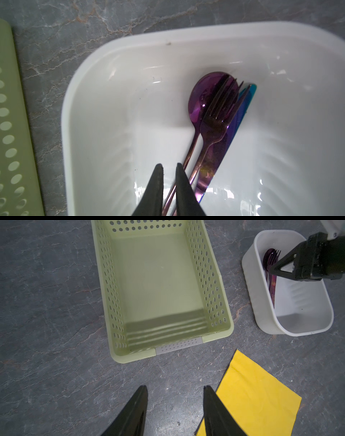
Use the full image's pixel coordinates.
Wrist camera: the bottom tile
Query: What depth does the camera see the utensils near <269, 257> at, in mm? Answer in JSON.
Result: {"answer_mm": 339}
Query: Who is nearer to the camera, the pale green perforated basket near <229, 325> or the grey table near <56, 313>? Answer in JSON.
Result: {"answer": "pale green perforated basket"}
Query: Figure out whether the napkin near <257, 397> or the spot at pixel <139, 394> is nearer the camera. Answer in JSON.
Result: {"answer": "spot at pixel <139, 394>"}
